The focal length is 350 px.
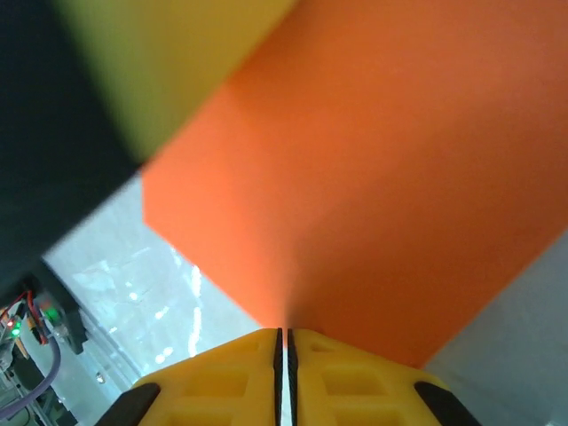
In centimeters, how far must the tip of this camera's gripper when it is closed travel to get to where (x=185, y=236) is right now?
4.6

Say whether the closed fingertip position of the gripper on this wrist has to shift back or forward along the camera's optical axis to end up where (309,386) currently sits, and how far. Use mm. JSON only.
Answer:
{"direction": "back", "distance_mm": 31}

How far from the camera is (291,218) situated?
0.077m

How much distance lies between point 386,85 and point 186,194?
0.066 metres

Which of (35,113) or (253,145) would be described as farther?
(253,145)

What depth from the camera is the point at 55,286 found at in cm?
26.2

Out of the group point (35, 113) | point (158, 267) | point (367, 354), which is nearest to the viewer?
point (35, 113)

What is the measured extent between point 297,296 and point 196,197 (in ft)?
0.129

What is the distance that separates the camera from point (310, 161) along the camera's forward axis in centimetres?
6.7

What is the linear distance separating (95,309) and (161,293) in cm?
11.5

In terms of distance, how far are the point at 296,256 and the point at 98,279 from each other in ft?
0.516

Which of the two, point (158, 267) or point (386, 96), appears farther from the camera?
point (158, 267)

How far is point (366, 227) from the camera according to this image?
6.4 cm

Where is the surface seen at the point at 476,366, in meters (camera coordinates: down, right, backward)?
(0.027, 0.035, -0.062)

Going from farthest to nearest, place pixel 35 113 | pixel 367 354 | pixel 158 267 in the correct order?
pixel 158 267 → pixel 367 354 → pixel 35 113

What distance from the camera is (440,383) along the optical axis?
0.063 meters

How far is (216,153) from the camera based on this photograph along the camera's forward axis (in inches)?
3.34

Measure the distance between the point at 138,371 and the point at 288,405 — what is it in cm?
14.8

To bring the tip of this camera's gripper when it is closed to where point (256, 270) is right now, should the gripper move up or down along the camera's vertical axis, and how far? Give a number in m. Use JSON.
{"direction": "up", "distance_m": 0.020}

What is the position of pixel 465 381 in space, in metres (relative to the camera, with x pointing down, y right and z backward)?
(0.031, 0.035, -0.065)

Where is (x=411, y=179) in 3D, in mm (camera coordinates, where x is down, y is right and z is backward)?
(-5, 21, -55)

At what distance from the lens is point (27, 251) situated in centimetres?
3.4

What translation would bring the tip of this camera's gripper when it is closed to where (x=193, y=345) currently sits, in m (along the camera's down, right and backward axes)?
(0.019, -0.037, -0.051)

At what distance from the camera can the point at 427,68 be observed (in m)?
0.048

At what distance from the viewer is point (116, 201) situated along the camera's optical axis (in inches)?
5.30

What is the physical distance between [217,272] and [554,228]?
0.084m

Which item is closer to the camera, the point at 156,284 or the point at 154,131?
the point at 154,131
